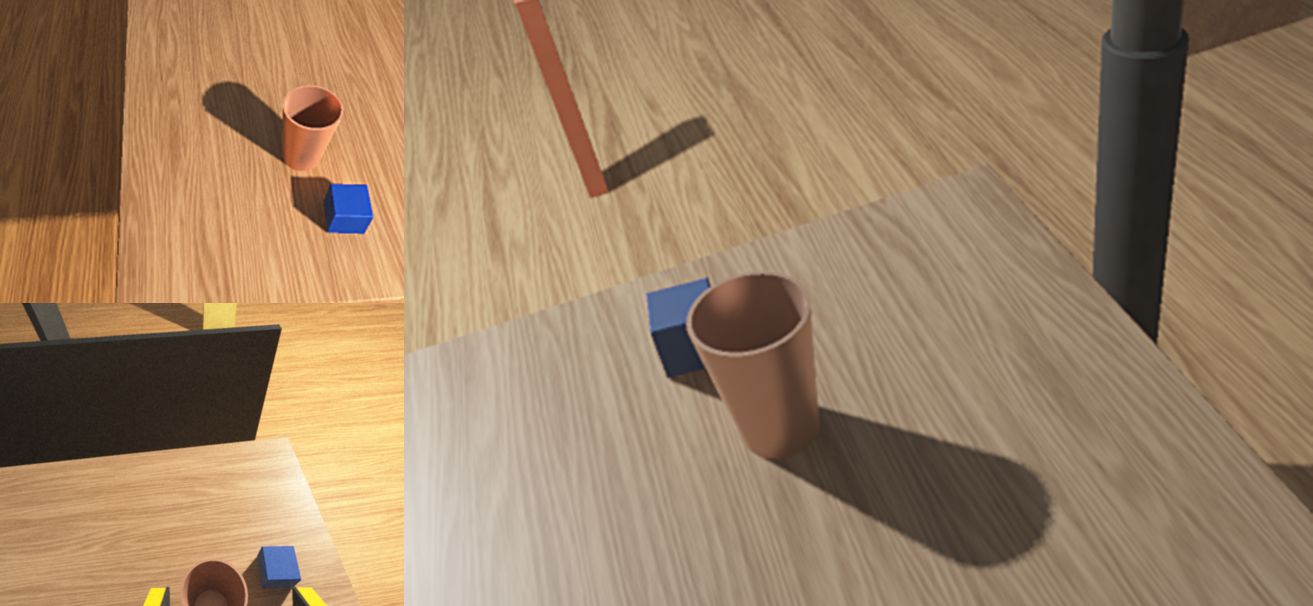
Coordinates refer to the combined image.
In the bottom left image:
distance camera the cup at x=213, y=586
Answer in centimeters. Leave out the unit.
42.7
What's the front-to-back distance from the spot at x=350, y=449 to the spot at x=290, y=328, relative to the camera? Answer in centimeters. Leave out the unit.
77.3
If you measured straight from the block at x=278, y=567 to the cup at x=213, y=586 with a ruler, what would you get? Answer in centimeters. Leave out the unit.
10.2
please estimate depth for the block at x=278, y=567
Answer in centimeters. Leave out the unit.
41.6
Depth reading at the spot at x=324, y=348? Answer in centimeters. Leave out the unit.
215.7
